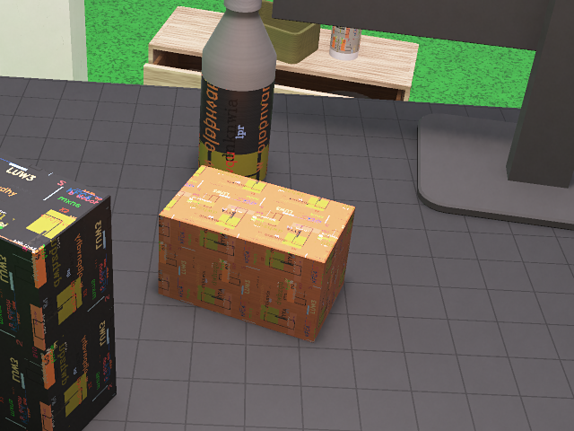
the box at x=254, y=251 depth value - 64.2 centimeters
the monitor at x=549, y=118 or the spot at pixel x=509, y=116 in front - The monitor at x=549, y=118
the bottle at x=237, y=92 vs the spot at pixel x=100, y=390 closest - The spot at pixel x=100, y=390
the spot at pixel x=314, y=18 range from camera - 81.5 centimeters
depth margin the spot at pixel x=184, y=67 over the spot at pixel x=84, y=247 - 147.4 centimeters
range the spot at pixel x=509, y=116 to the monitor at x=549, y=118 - 16.6 centimeters
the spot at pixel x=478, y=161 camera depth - 87.8 centimeters
